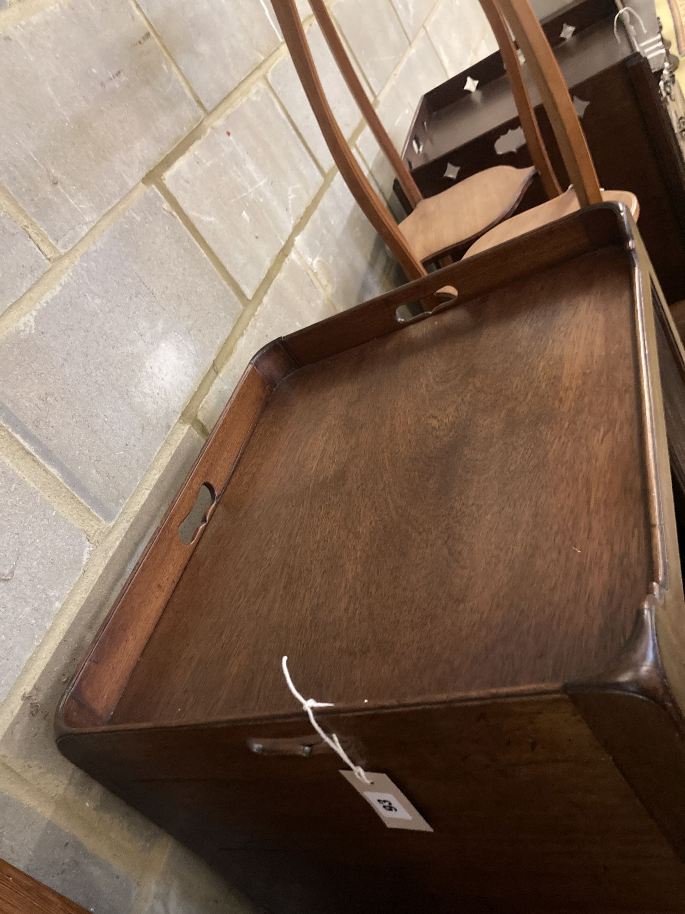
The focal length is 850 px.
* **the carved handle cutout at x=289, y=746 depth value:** 447 mm
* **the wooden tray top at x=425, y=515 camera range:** 513 mm
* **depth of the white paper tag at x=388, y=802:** 463 mm
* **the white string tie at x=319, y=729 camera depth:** 430 mm
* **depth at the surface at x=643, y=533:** 412 mm
